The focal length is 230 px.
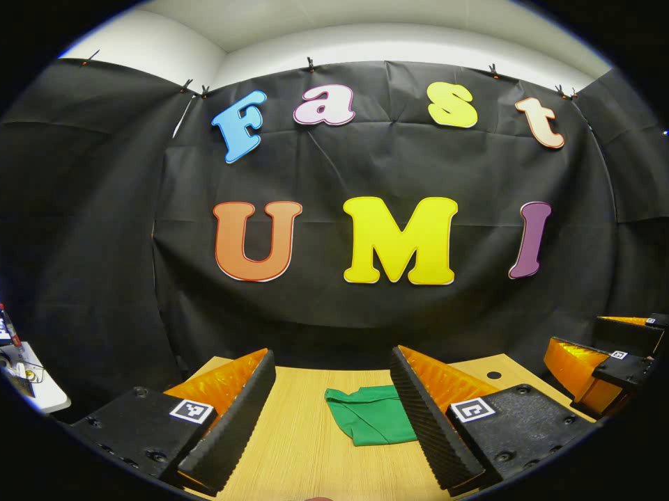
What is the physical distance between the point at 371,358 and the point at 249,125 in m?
0.978

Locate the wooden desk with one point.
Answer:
(302, 446)

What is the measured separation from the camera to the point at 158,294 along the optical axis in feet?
1.913

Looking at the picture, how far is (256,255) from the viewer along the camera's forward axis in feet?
1.986

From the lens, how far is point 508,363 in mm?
475

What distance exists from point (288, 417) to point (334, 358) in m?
0.285

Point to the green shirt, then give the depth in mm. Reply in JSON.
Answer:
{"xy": [371, 415], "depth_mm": 363}

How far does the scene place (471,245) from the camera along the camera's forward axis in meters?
0.559

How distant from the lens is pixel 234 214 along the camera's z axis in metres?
0.602

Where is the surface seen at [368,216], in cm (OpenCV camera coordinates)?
(8.9, -10.2, 57.9)

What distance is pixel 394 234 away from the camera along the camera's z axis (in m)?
0.582

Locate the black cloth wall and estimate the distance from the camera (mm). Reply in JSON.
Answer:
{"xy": [378, 168], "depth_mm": 570}

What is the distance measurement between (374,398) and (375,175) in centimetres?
66.1

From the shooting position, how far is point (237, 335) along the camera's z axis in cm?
61.6

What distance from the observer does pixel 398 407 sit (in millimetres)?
381

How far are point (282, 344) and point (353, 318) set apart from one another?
23.9 cm

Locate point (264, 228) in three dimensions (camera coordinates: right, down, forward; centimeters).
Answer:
(-19.7, -7.0, 60.4)
